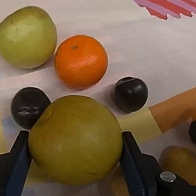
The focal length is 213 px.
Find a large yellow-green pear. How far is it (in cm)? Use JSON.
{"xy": [75, 143], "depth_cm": 9.3}
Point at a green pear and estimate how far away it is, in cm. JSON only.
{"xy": [26, 36], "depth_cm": 14.6}
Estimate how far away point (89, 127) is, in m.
0.097
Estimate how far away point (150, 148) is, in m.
0.151
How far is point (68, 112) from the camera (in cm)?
10.1
